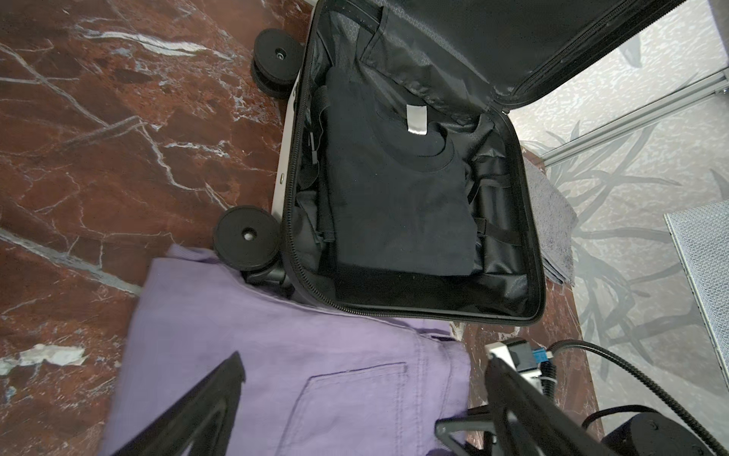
By my estimate, the wheel at 246,236 is 22.9 centimetres from the camera.
Compared with the fingertips, the wheel at 246,236 sits off to the side by 10.3 centimetres left.
